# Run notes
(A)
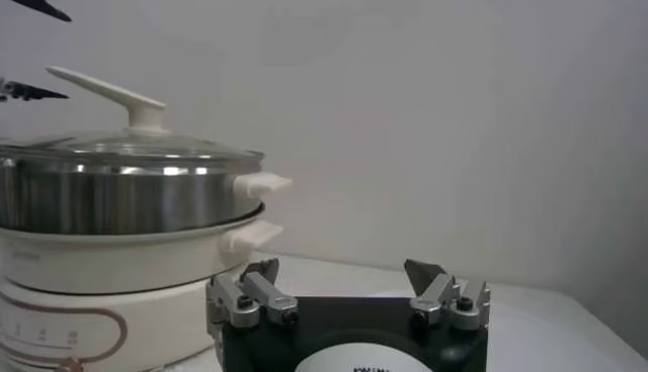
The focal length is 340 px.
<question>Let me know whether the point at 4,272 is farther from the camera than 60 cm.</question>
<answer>No</answer>
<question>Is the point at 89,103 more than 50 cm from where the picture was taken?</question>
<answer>Yes</answer>
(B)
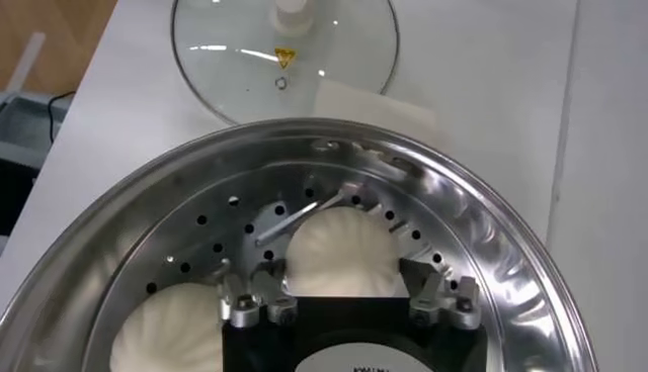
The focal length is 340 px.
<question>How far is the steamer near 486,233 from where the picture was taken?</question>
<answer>20 cm</answer>
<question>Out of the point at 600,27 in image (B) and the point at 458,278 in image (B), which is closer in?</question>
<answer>The point at 458,278 in image (B)</answer>
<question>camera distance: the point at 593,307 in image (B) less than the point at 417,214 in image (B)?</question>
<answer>No</answer>
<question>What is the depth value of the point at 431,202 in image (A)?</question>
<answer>64 cm</answer>
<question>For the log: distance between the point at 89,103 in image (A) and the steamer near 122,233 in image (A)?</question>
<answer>65 cm</answer>
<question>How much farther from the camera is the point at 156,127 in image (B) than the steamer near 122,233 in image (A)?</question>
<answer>8 cm</answer>
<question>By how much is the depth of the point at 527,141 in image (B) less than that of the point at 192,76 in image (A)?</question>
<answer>27 cm</answer>
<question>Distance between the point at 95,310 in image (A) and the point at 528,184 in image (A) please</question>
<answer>65 cm</answer>
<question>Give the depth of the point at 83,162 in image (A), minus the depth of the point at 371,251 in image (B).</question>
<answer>6 cm</answer>
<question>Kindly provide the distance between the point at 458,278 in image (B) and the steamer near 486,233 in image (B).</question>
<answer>6 cm</answer>
